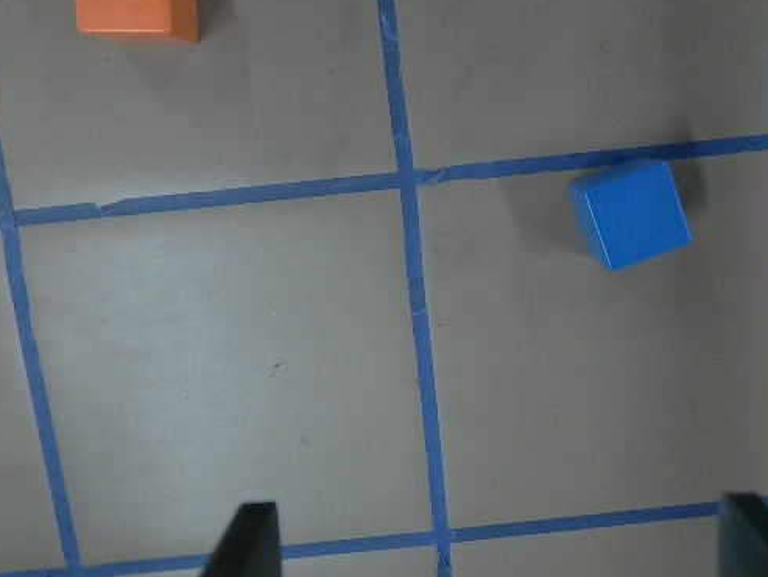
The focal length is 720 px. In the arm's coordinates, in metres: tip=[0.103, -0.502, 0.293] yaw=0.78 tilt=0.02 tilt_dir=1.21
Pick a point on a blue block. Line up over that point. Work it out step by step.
Blue block: at (630, 212)
Spot straight below the gripper: (451, 297)
Error right in the picture: about 0.098 m
Error up in the picture: about 0.052 m
Picture right, in the arm's axes = (cos(yaw), sin(yaw)) = (cos(0.78), sin(0.78)) = (0.711, 0.703)
Picture up, in the arm's axes = (-sin(yaw), cos(yaw)) = (-0.703, 0.711)
Move = error right * picture right + error up * picture up = 0.098 * (0.711, 0.703) + 0.052 * (-0.703, 0.711) = (0.033, 0.106) m
Goal = tip + move = (0.103, -0.502) + (0.033, 0.106) = (0.136, -0.396) m
Length of the move = sqrt(0.033^2 + 0.106^2) = 0.111 m
Already lined up (within 0.02 m)? 0.111 >= 0.02, so no
